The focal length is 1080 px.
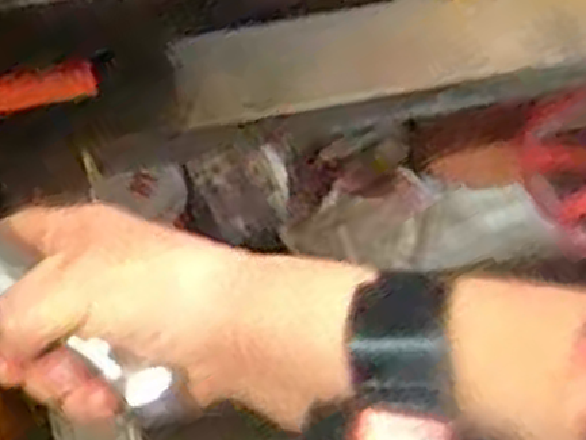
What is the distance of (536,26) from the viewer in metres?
1.067

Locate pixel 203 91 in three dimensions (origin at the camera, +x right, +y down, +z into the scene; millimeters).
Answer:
(-82, -117, 997)

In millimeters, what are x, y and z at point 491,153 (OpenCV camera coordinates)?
(256, -85, 1405)

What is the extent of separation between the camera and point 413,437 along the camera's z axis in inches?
13.62

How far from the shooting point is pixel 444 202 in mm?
1377

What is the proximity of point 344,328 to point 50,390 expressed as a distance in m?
0.116

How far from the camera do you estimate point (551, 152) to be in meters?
1.367

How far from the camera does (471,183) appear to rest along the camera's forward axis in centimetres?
144.3

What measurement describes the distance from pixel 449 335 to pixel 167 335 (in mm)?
99

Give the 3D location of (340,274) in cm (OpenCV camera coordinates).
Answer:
(1.7, 2.0, 38.9)

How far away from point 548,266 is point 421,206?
175 millimetres

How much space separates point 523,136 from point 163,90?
2.089 ft

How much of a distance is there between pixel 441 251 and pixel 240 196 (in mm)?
285

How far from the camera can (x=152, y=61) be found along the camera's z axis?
2.817 feet

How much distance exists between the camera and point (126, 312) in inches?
14.92

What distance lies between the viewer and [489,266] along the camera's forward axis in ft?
4.555

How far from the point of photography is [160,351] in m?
0.383

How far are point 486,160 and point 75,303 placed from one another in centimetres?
109.3

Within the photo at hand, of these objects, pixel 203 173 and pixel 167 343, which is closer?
pixel 167 343
